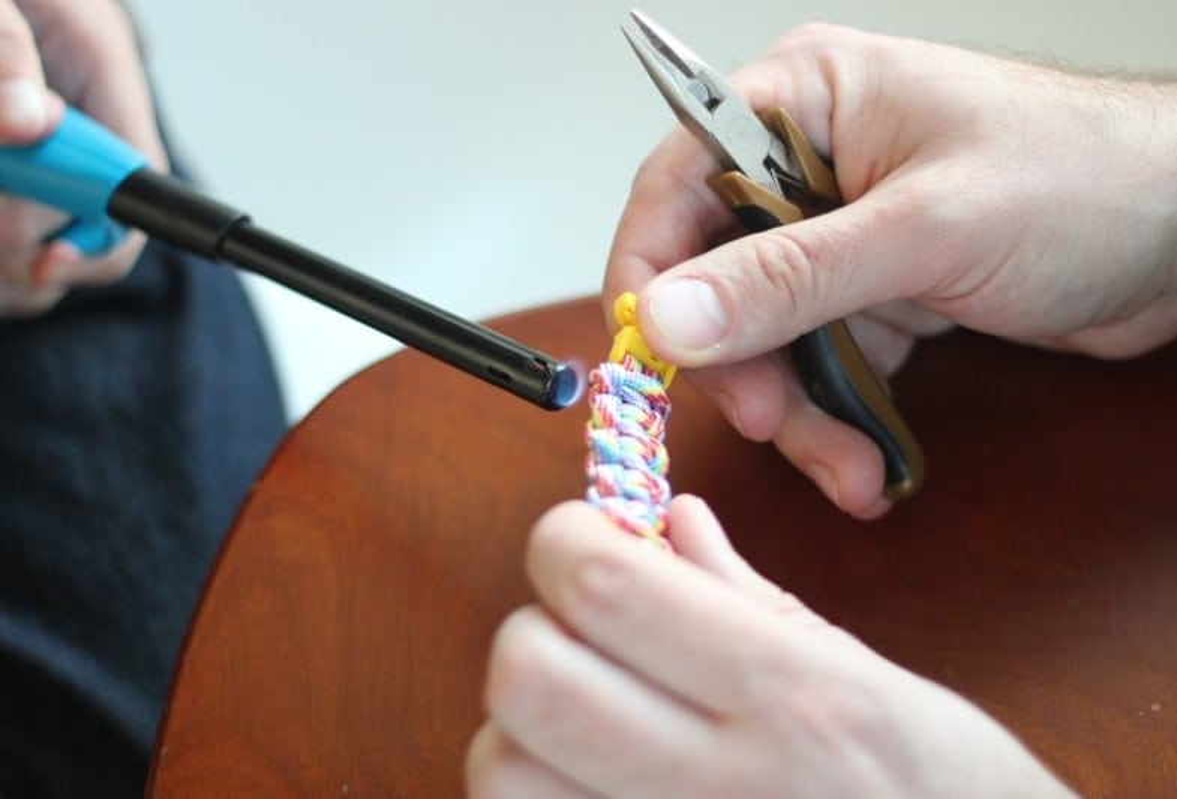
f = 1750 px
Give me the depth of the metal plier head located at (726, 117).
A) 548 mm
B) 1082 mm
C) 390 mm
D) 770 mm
C
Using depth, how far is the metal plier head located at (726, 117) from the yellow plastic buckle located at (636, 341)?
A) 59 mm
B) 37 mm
A
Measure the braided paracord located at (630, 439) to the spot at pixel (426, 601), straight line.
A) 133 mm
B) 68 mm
B
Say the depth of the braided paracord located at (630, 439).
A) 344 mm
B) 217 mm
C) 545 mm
A
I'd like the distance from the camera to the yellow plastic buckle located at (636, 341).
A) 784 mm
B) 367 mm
B
